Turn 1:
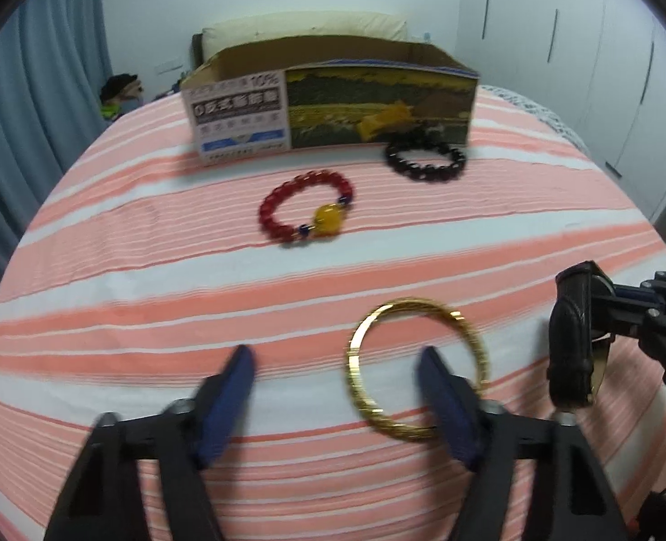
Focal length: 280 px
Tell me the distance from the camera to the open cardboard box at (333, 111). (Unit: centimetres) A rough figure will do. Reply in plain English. About 22 cm.
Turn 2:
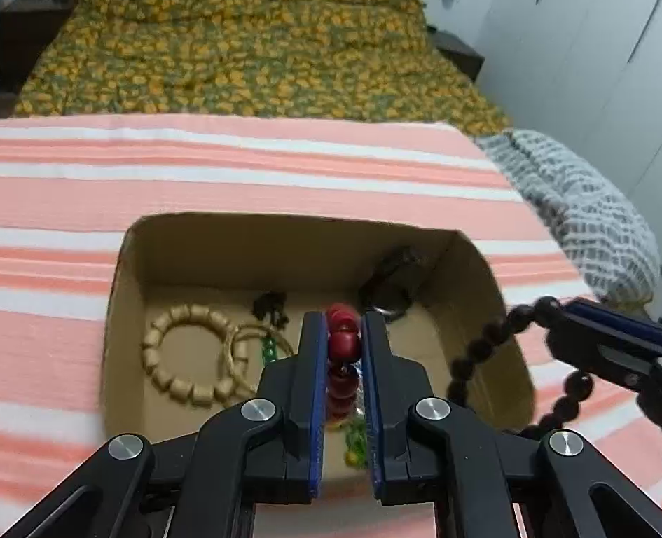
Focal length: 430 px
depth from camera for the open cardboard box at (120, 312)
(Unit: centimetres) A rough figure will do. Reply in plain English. About 28 cm from the camera.
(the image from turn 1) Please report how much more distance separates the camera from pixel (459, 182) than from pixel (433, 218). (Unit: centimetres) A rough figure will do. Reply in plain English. 3 cm behind.
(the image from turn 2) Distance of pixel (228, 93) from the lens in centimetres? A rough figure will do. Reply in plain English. Somewhere near 121 cm.
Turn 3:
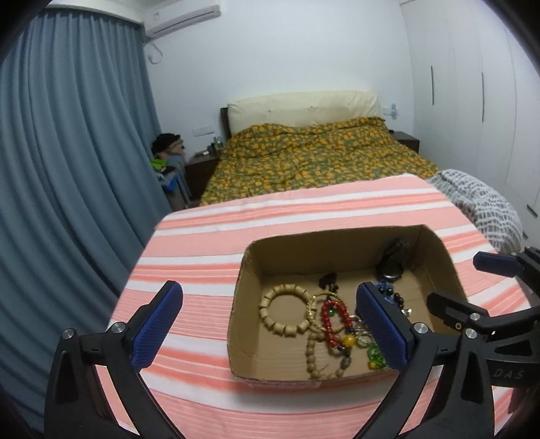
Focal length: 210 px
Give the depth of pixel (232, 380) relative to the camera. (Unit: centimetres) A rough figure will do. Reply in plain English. Around 22 cm.
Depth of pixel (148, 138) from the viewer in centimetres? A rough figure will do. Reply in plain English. Close to 189 cm.
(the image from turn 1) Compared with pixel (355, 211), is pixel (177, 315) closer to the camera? Yes.
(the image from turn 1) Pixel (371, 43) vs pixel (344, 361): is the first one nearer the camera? No.
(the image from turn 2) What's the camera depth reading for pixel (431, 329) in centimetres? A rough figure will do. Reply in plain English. The depth is 42 cm.
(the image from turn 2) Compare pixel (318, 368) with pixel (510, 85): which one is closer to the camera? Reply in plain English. Pixel (318, 368) is closest.
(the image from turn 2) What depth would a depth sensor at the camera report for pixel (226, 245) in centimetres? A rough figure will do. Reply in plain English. Maybe 34 cm.
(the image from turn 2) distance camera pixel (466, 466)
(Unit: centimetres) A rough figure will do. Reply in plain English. Close to 7 cm.
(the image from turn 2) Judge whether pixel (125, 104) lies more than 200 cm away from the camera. No.
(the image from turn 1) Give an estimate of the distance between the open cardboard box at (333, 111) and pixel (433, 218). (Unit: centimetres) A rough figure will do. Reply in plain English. ~13 cm
